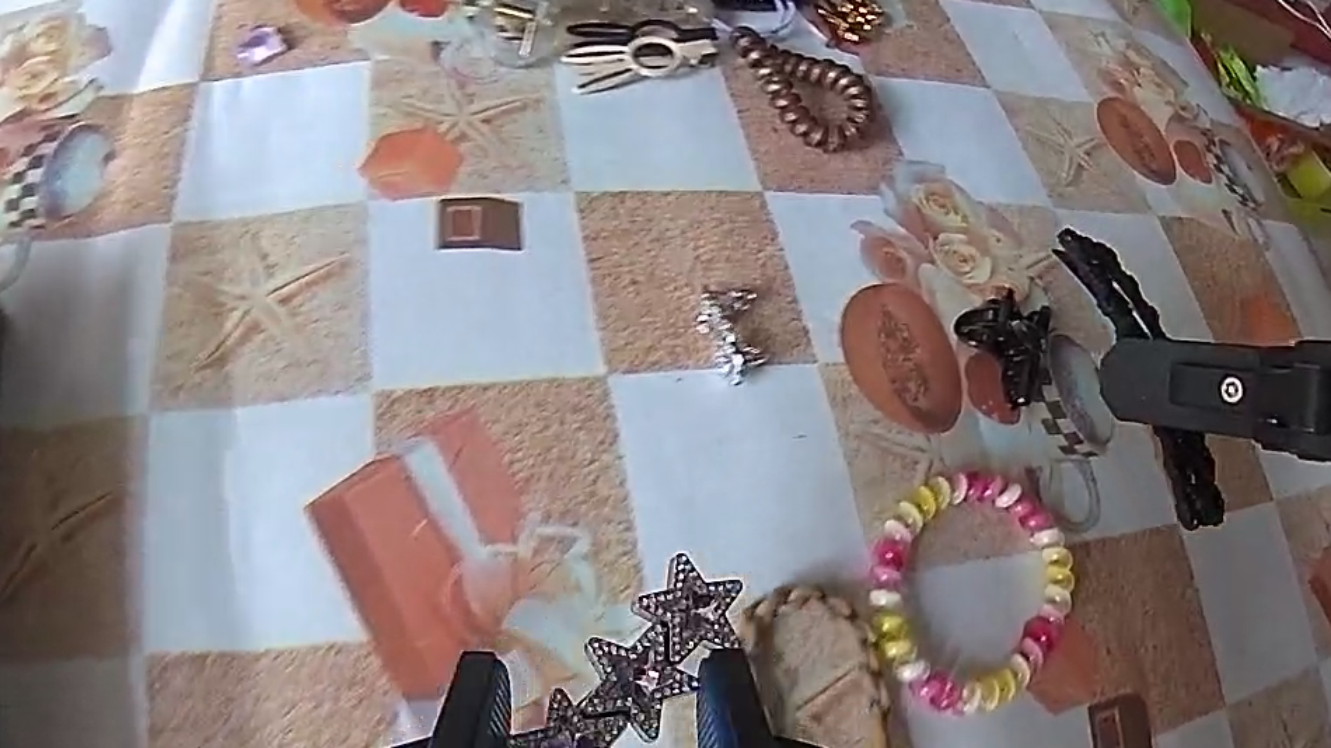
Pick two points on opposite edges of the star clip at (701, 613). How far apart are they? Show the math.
Physical span ≈ 1.5 cm
Edges: (667, 584), (738, 644)
Span in pixels = √((738 - 667)² + (644 - 584)²) = 93 px
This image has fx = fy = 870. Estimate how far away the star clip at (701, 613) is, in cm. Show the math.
Distance = focal length · physical span / span in pixels = 870 · 1.5 / 93 = 14.0 cm
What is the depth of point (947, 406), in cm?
25.3
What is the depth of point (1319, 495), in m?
0.266
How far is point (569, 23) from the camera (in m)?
0.291
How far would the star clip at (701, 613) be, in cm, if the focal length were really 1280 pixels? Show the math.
Distance = focal length · physical span / span in pixels = 1280 · 1.5 / 93 = 20.6 cm
